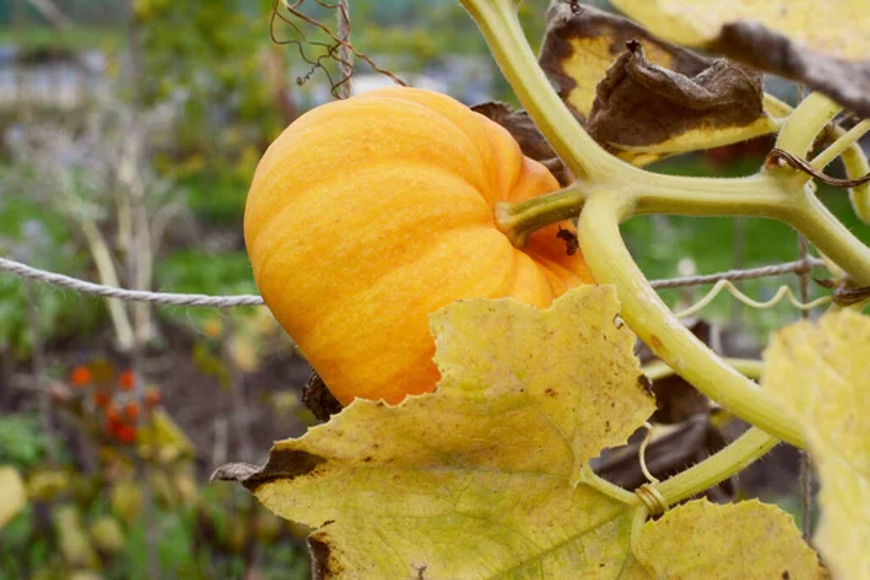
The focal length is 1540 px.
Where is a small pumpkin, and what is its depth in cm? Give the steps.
Location: (393, 232)
Edges: (268, 305), (529, 160)
Size in the image = sqrt((529 - 268)**2 + (305 - 160)**2) = 299 px
Actual size ~ 12.6 cm
Distance from the camera = focal length * actual size / size in the image = 1540 * 12.6 / 299 = 64.9 cm
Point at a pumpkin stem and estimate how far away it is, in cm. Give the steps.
Location: (538, 212)
Edges: (496, 226), (586, 195)
Size in the image = sqrt((586 - 496)**2 + (226 - 195)**2) = 95 px
Actual size ~ 4.1 cm
Distance from the camera = focal length * actual size / size in the image = 1540 * 4.1 / 95 = 66.5 cm
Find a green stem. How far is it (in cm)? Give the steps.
Location: (664, 321)
Edges: (580, 216), (795, 445)
Size in the image = sqrt((795 - 580)**2 + (445 - 216)**2) = 314 px
Actual size ~ 12.0 cm
Distance from the camera = focal length * actual size / size in the image = 1540 * 12.0 / 314 = 58.9 cm
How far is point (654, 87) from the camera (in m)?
0.674
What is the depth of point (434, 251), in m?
0.644
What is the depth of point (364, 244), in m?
0.637
